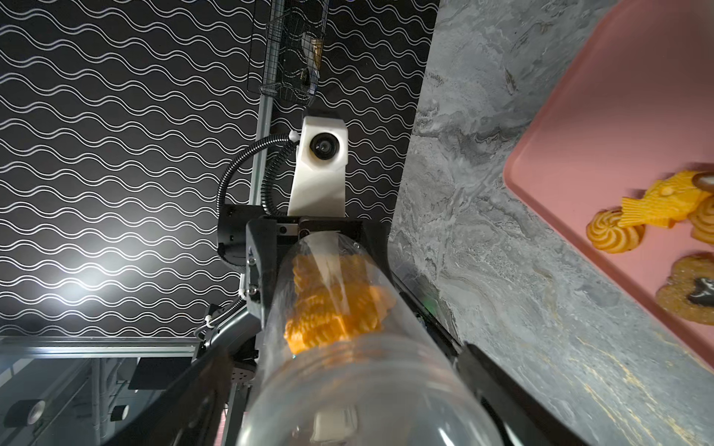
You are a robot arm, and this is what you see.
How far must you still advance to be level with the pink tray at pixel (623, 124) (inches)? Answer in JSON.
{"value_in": 8.2}

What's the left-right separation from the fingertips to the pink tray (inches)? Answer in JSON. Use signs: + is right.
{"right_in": 11.1}

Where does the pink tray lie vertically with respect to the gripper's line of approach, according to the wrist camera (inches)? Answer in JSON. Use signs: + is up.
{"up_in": 2.1}

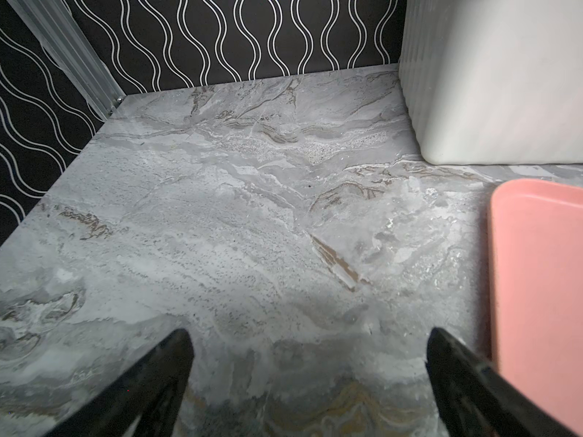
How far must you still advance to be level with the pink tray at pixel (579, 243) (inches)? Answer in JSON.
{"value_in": 2.9}

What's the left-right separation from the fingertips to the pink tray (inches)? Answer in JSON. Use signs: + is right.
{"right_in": 7.1}

